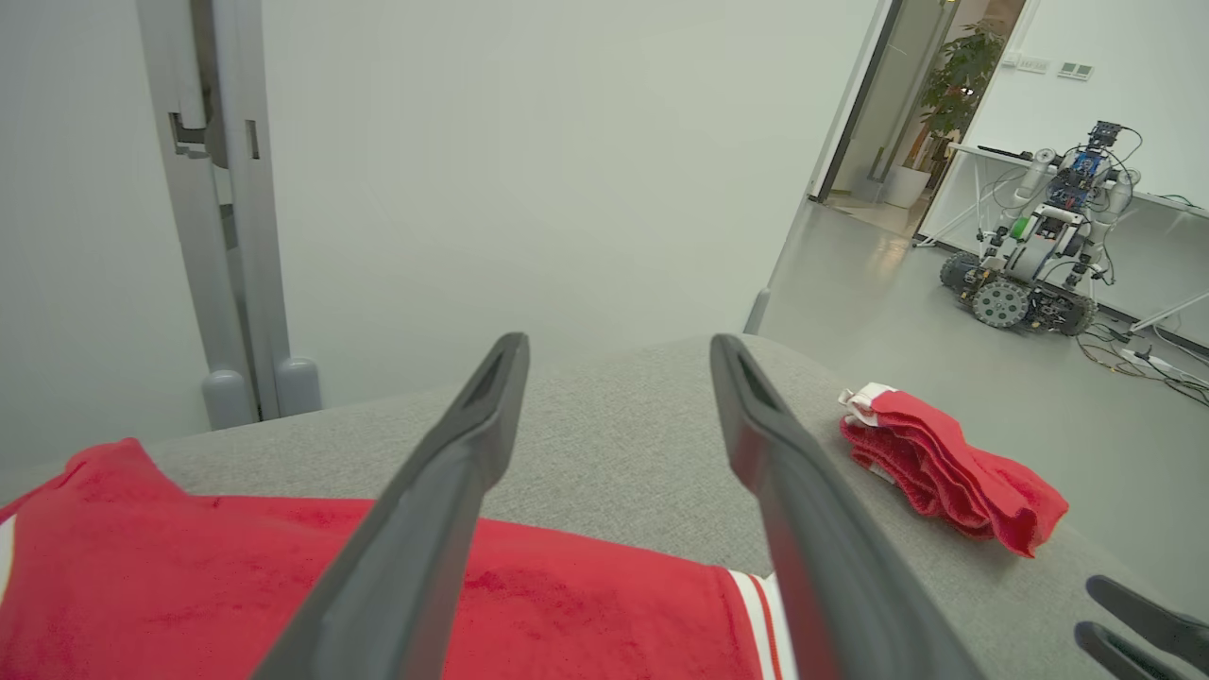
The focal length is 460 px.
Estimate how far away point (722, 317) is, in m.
1.05
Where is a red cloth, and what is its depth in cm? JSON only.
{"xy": [971, 487], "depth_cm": 29.3}
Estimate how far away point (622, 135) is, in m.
0.65
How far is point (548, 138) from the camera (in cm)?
58.7
